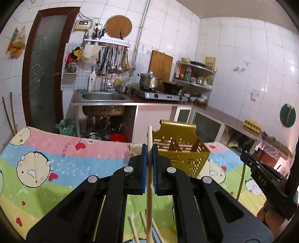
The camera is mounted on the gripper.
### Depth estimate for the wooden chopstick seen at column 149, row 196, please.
It's roughly 10cm from the lens.

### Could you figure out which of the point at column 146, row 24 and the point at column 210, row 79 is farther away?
The point at column 210, row 79 is farther.

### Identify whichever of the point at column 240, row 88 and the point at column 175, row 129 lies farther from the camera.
The point at column 240, row 88.

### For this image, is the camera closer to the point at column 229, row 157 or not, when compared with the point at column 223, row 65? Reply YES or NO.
YES

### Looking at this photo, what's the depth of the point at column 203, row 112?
The camera is 146cm from the point at column 203, row 112.

